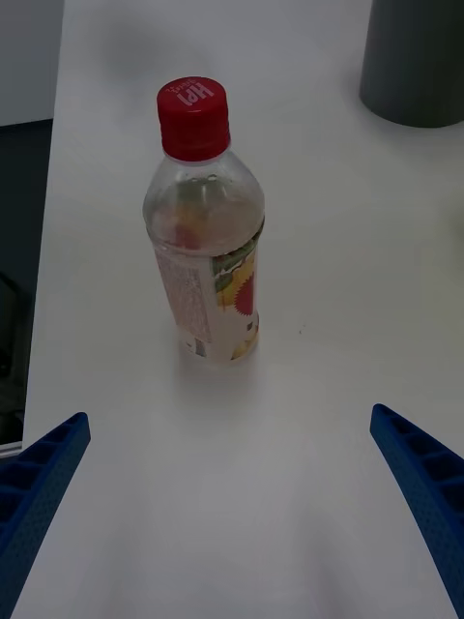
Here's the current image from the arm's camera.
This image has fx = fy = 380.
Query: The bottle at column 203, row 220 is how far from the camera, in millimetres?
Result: about 183 mm
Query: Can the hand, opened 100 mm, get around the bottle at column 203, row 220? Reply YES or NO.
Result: YES
